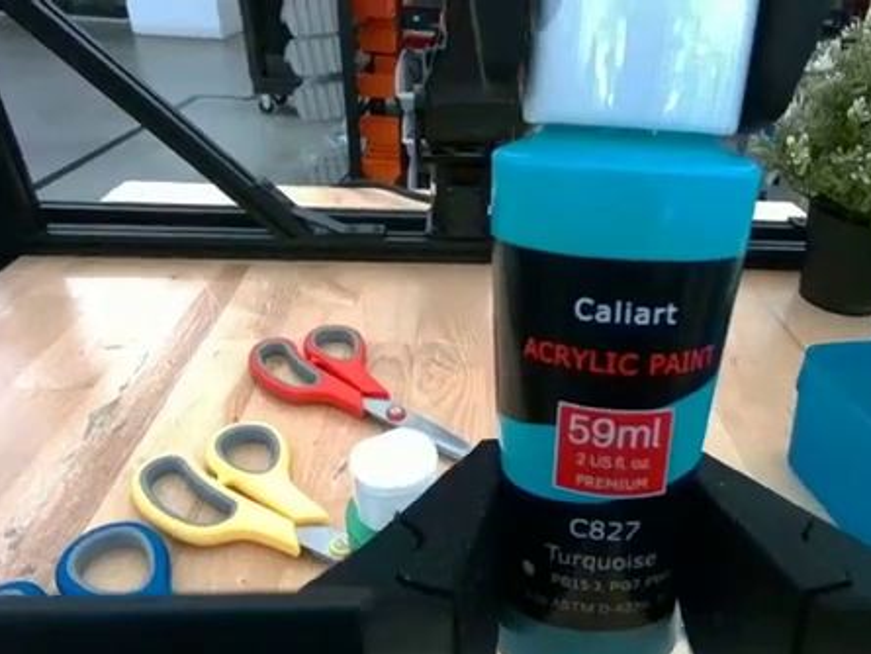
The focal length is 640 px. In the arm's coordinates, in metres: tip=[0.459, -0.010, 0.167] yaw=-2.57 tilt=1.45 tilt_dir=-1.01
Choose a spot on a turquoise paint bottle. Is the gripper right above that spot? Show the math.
Turquoise paint bottle: pixel (625, 392)
Going straight down, the gripper lands: below the image
Offset right in the image ≈ 0.001 m
Offset up in the image ≈ -0.024 m, ignoring height (the point only appears above the landing spot because of the viewpoint)
Image right, in the arm's axes = (cos(yaw), sin(yaw)) = (cos(-2.57), sin(-2.57)) = (-0.841, -0.541)
Image up, in the arm's axes = (-sin(yaw), cos(yaw)) = (0.541, -0.841)
Move = offset right · image right + offset up · image up = 0.001 · (-0.841, -0.541) + (-0.024) · (0.541, -0.841) = (-0.014, 0.020) m
New position = tip + move = (0.459, -0.010) + (-0.014, 0.020) = (0.445, 0.010) m
Length of the move = √((-0.014)² + 0.020²) = 0.024 m
Lined up (within 0.02 m)? 0.024 ≥ 0.02, so no
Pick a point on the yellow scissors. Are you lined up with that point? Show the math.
Yellow scissors: pixel (212, 488)
Going straight down, the gripper lands: below the image
Offset right in the image ≈ -0.151 m
Offset up in the image ≈ 0.148 m
Image right, in the arm's axes = (cos(yaw), sin(yaw)) = (cos(-2.57), sin(-2.57)) = (-0.841, -0.541)
Image up, in the arm's axes = (-sin(yaw), cos(yaw)) = (0.541, -0.841)
Move = offset right · image right + offset up · image up = -0.151 · (-0.841, -0.541) + 0.148 · (0.541, -0.841) = (0.207, -0.043) m
New position = tip + move = (0.459, -0.010) + (0.207, -0.043) = (0.666, -0.053) m
Length of the move = √(0.207² + (-0.043)²) = 0.211 m
Lined up (within 0.02 m)? 0.211 ≥ 0.02, so no
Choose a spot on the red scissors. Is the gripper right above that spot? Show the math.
Red scissors: pixel (325, 376)
Going straight down, the gripper lands: below the image
Offset right in the image ≈ -0.122 m
Offset up in the image ≈ 0.243 m
Image right, in the arm's axes = (cos(yaw), sin(yaw)) = (cos(-2.57), sin(-2.57)) = (-0.841, -0.541)
Image up, in the arm's axes = (-sin(yaw), cos(yaw)) = (0.541, -0.841)
Move = offset right · image right + offset up · image up = -0.122 · (-0.841, -0.541) + 0.243 · (0.541, -0.841) = (0.234, -0.138) m
New position = tip + move = (0.459, -0.010) + (0.234, -0.138) = (0.693, -0.148) m
Length of the move = √(0.234² + (-0.138)²) = 0.272 m
Lined up (within 0.02 m)? 0.272 ≥ 0.02, so no
